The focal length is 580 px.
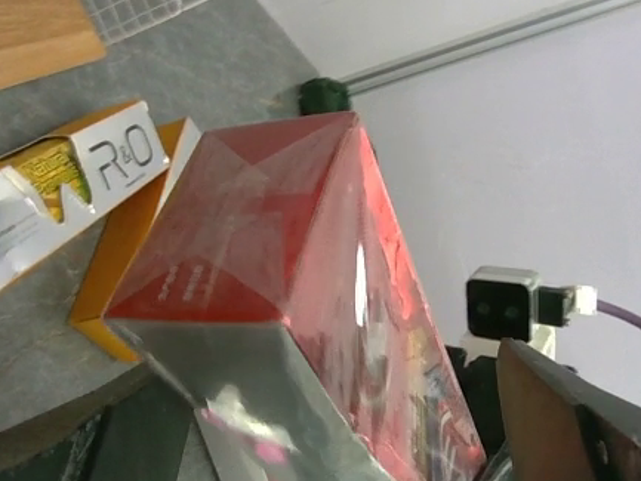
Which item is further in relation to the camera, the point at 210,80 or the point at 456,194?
the point at 456,194

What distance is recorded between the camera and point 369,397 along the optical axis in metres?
0.12

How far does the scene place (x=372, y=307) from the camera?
122 mm

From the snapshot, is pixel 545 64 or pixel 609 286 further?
pixel 545 64

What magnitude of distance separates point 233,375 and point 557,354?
2.737 ft

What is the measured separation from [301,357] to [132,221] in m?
0.33

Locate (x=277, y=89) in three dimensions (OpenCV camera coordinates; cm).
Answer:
(-5.6, -19.9, 78.5)

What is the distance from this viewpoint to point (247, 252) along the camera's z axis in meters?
0.09

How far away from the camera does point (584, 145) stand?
877 mm

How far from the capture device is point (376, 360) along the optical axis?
0.12m

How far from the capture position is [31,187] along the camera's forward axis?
0.969 ft

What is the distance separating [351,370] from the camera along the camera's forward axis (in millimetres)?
109

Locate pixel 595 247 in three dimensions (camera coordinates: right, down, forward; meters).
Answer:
(0.411, 0.011, 0.843)

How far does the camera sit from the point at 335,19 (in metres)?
0.87

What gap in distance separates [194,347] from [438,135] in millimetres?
922

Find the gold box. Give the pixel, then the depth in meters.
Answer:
(114, 156), 0.359 meters

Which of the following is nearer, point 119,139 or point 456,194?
point 119,139

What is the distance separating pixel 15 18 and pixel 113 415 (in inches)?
13.14
